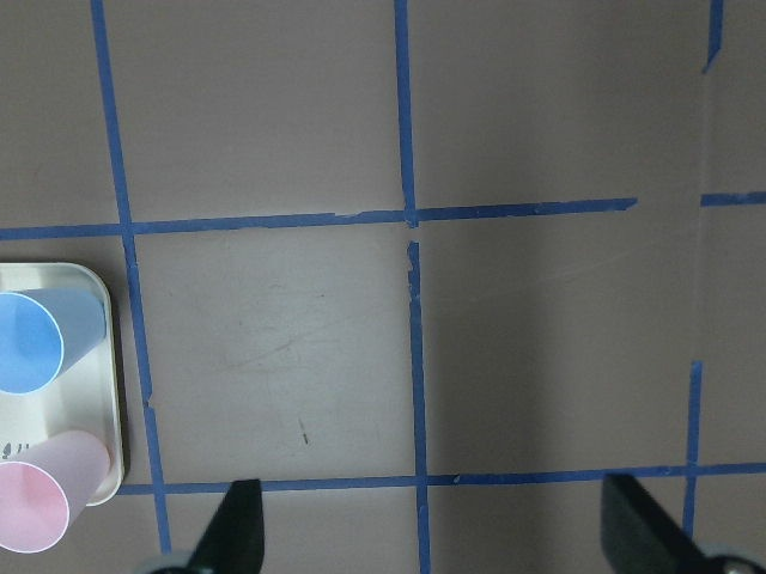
Question: What tool-frame translation puts the tip on the blue cup, in millimetres? A rough figure will do.
Answer: 251 mm left, 4 mm up and 249 mm forward from the fingertips.

